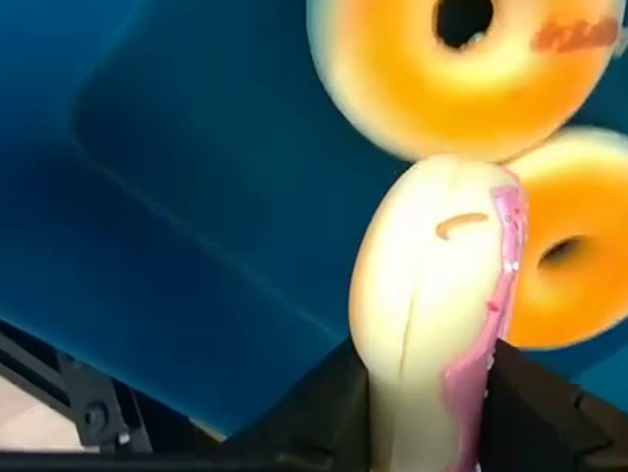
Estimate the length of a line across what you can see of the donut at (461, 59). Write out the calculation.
Real span ≈ 7.7 cm
Edge pixels: (317, 68), (604, 68)
Span in the image = 604 - 317 = 287 px
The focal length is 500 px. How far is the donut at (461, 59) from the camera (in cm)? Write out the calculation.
Depth = focal length × real span / span in the image = 500 × 7.7 / 287 = 13.4 cm
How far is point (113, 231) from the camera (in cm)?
16.8
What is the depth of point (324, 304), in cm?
21.7
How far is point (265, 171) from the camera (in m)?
0.18
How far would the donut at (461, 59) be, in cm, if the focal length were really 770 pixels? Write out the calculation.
Depth = focal length × real span / span in the image = 770 × 7.7 / 287 = 20.7 cm
